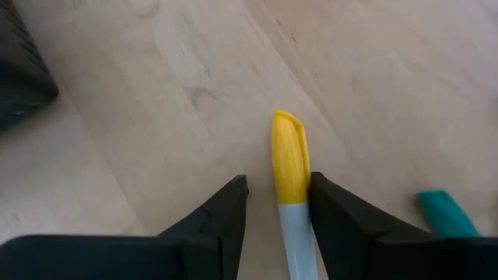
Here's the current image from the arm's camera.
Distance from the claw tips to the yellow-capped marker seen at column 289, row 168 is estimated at 17 millimetres.
